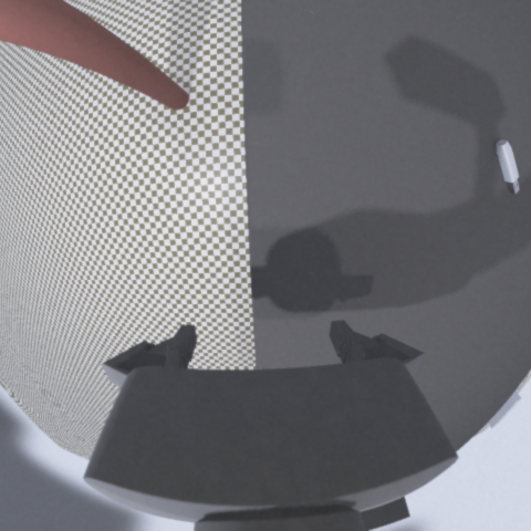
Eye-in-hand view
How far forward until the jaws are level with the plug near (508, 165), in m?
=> 0.013 m
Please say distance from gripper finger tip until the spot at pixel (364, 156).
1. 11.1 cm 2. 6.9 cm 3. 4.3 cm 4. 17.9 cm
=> 1
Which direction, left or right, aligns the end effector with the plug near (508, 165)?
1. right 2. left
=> 1
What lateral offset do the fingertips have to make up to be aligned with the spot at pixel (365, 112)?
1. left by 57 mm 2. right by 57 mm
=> 2
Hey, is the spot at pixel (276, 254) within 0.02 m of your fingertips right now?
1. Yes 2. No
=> 2
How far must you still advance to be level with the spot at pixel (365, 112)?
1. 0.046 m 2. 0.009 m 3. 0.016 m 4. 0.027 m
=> 4
